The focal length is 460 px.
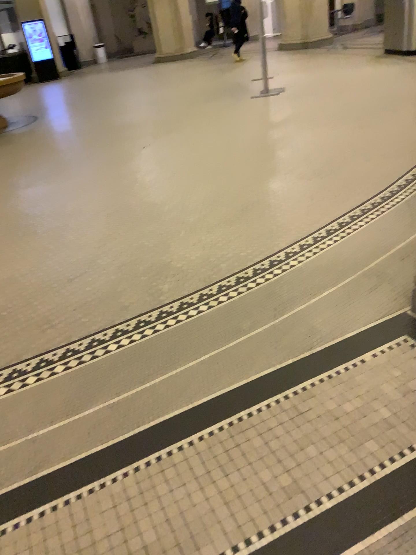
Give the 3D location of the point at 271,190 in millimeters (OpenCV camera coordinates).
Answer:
(505, -638, 3633)

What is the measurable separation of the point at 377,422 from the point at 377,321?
0.59m

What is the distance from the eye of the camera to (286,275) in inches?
98.2

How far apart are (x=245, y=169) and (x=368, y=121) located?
5.67 feet

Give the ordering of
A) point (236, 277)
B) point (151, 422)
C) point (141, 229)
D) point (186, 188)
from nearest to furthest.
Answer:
1. point (151, 422)
2. point (236, 277)
3. point (141, 229)
4. point (186, 188)

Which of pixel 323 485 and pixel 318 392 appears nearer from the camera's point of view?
pixel 323 485

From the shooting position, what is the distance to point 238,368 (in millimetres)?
1924

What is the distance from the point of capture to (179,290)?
2.52 m

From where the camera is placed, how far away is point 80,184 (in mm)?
4527

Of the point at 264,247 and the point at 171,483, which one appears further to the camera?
the point at 264,247

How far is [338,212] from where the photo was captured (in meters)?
3.11

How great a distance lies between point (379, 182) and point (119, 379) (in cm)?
252

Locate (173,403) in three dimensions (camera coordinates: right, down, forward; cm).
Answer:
(-13, 51, 179)

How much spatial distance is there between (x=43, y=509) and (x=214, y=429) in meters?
0.61

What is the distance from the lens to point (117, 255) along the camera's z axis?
301cm

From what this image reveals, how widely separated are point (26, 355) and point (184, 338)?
30.3 inches

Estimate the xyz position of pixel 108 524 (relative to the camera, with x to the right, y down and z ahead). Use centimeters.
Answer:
(-30, 77, 139)

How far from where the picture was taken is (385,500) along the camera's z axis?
1.33m

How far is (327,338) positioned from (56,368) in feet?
4.01

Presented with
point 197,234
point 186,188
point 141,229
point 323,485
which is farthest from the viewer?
point 186,188

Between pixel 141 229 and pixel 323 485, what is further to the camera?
pixel 141 229

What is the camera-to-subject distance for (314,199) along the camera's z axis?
337cm

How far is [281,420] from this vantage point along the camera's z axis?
5.39 ft
